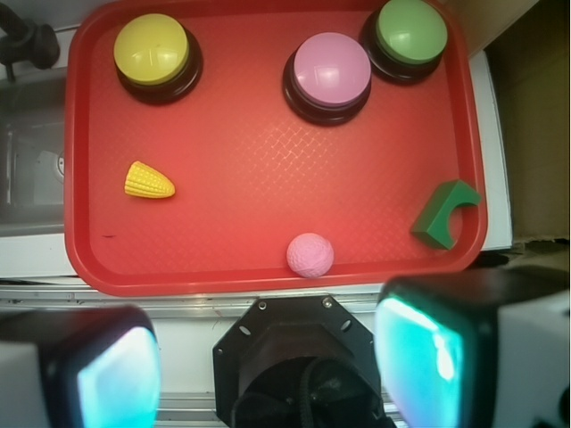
range the green-topped button near column 409, row 31 to the pink button near column 332, row 69	8.3 centimetres.
the small light-pink dimpled ball near column 310, row 253_width	4.1 centimetres.
the yellow toy corn near column 147, row 181 aperture needed	2.7 centimetres.
the yellow toy corn near column 147, row 181 longest visible dimension	4.3 centimetres.
